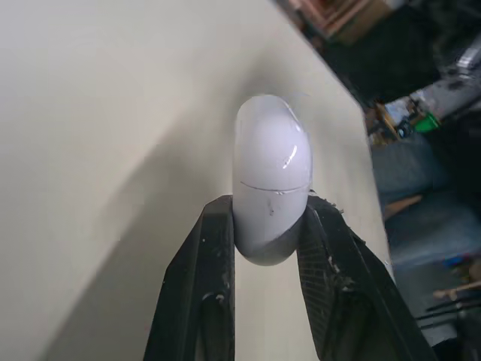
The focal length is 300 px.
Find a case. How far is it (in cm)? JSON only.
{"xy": [272, 181], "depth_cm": 6.9}
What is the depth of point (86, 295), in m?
0.089
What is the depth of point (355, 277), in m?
0.061
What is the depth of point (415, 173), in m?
0.945
